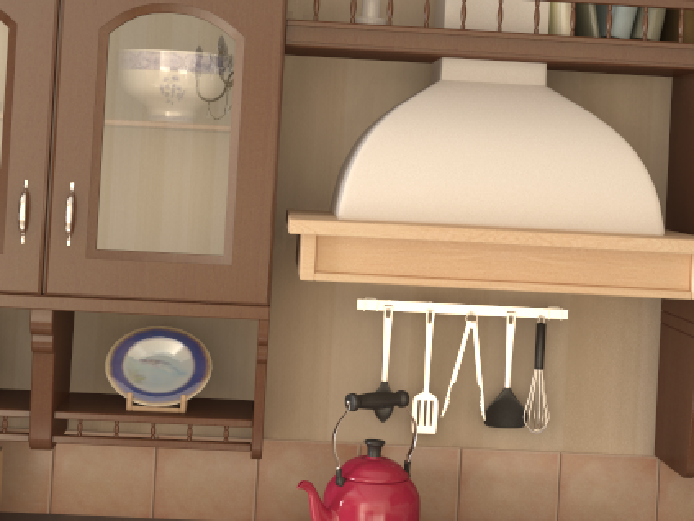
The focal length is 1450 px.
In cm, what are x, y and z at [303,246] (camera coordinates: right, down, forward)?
(-7, -2, 249)

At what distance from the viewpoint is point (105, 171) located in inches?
102

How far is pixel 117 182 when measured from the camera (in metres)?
2.60

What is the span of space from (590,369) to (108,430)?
97cm

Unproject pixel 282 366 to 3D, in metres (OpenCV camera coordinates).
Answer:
(-0.13, 0.21, 2.94)

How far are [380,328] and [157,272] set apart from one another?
539mm

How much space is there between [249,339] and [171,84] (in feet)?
1.94

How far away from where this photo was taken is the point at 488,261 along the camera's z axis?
8.28 feet

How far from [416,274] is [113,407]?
2.18 feet

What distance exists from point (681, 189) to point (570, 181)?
367 millimetres

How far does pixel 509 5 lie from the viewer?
8.94ft

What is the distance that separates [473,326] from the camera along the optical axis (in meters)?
2.91

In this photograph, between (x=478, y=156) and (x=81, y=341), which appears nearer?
(x=478, y=156)

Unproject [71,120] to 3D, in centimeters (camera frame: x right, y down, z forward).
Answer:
(-49, -25, 258)

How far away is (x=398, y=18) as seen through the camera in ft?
9.50

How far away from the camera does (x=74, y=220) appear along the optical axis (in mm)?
2589

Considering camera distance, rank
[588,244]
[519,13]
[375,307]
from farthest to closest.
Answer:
[375,307], [519,13], [588,244]

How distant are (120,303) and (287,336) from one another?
0.44m

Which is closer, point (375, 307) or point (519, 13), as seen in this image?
point (519, 13)

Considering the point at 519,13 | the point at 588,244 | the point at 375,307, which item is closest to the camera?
the point at 588,244

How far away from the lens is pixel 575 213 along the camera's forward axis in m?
2.58

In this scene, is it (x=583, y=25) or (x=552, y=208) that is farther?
(x=583, y=25)

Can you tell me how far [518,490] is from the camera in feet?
9.75
